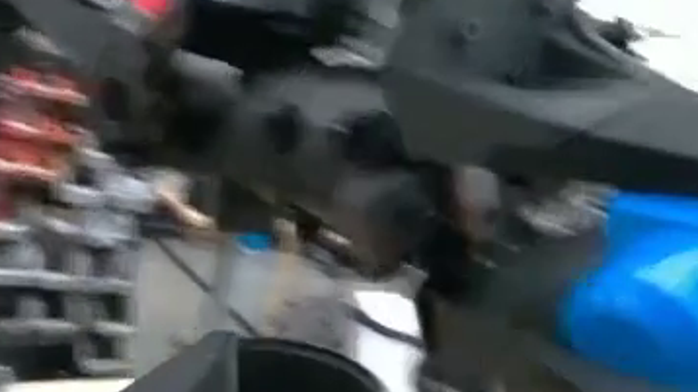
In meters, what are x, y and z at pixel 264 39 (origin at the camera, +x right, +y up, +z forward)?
(-0.033, 0.059, 0.244)

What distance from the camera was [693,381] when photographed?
0.302 ft

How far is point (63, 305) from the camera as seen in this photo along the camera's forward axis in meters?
2.043

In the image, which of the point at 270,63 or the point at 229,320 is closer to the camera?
the point at 270,63

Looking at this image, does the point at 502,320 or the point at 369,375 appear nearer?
the point at 502,320

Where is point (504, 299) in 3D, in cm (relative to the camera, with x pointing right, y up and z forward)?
(3.8, -2.6, 15.6)

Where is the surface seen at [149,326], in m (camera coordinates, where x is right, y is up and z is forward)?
(-0.925, -0.602, 2.806)

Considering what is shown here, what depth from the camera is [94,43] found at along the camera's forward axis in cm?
28.8

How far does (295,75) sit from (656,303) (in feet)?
0.512

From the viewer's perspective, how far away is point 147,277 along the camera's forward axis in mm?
3490

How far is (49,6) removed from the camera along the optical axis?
324 mm

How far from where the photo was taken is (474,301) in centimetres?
16.0

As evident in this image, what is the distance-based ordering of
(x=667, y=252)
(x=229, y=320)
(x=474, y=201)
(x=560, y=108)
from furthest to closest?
1. (x=229, y=320)
2. (x=474, y=201)
3. (x=560, y=108)
4. (x=667, y=252)

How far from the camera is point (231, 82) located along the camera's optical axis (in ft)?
0.820

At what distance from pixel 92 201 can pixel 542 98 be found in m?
2.089

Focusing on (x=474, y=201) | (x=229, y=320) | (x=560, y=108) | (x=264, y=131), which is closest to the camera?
(x=560, y=108)

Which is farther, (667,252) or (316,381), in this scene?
(316,381)

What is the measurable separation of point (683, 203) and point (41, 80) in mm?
2092

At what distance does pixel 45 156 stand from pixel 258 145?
196.7cm

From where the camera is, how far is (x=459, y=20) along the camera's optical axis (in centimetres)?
14.1

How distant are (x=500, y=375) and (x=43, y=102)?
2049mm

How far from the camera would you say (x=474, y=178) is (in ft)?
0.551

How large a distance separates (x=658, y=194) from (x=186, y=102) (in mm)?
191
